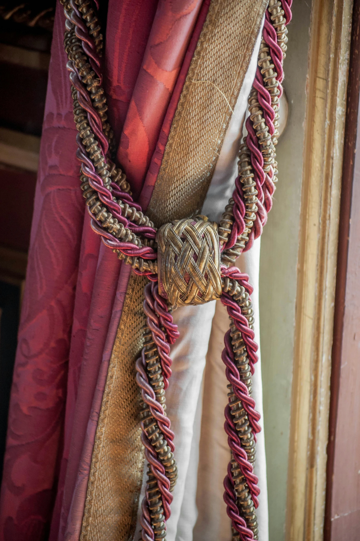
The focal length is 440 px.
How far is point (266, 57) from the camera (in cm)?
33.7
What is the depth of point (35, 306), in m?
0.456
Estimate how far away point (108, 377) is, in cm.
36.9
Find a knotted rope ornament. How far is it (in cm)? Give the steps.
Pixel: (188, 261)
Opposite edges: (188, 218), (190, 303)
Size in the image = sqrt((190 - 188)^2 + (303 - 218)^2) = 85 px
True size ≈ 6.3 cm
Distance = focal length * true size / size in the image = 440 * 6.3 / 85 = 32.6 cm
